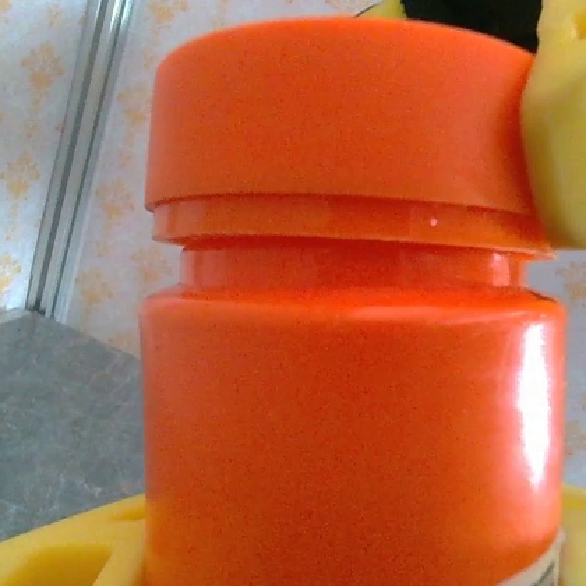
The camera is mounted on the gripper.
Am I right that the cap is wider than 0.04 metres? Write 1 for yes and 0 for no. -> 0
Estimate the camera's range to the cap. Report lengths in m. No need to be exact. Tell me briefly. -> Maybe 0.05 metres.
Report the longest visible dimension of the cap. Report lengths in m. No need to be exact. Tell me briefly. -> Roughly 0.04 metres at its longest.
